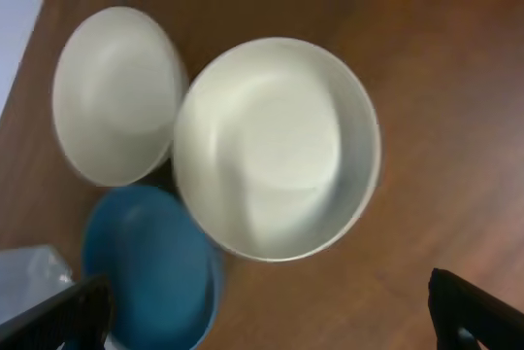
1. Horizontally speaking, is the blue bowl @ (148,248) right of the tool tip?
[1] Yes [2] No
2
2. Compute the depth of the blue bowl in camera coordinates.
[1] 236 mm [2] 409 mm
2
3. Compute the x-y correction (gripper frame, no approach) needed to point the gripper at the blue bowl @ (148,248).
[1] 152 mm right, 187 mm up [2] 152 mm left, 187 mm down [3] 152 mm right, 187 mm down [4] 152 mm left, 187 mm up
2
